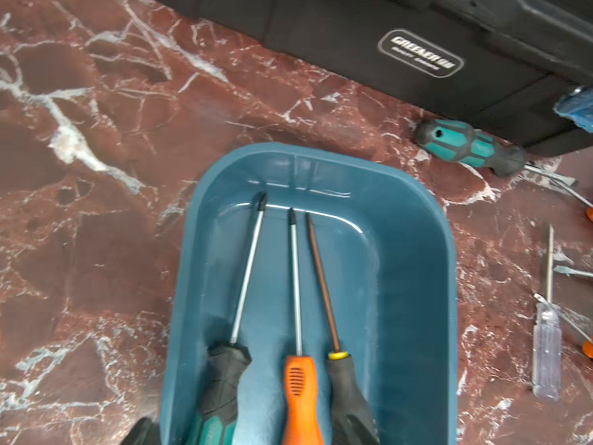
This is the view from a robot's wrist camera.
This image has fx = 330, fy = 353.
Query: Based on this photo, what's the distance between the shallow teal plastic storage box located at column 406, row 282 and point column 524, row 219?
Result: Around 166 mm
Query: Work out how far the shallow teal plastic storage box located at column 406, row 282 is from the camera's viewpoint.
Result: Around 243 mm
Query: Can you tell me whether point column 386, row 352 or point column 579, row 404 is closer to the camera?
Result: Point column 386, row 352
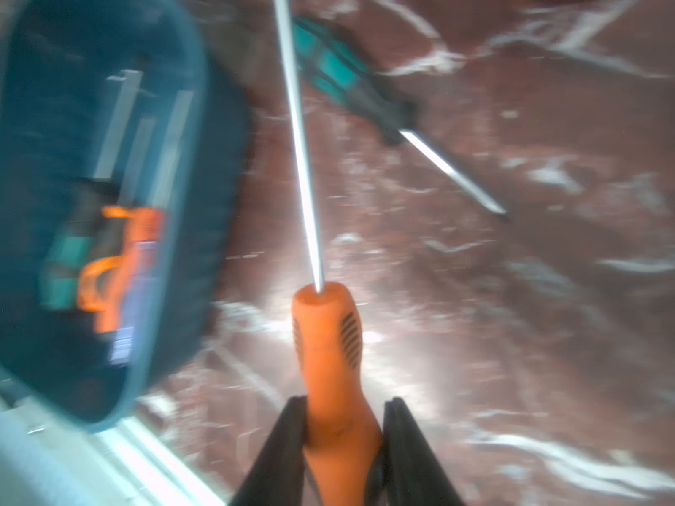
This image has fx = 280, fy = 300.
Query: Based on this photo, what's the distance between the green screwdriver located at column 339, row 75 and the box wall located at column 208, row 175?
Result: Around 94 mm
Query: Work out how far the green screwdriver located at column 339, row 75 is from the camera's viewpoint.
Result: Around 166 mm
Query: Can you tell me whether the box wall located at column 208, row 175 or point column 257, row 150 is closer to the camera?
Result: The box wall located at column 208, row 175
